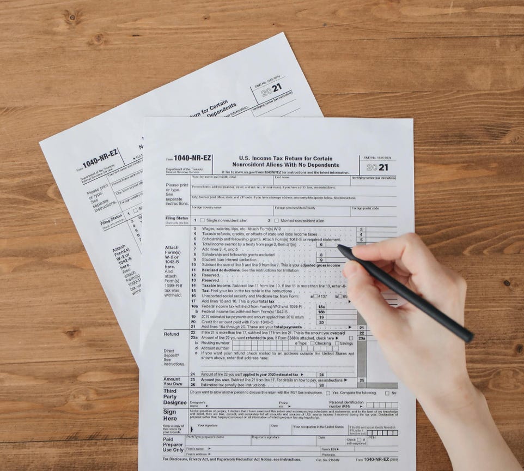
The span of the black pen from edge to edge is 0.8 cm.
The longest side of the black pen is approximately 12.6 cm.
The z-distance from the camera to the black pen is 51.8 cm.
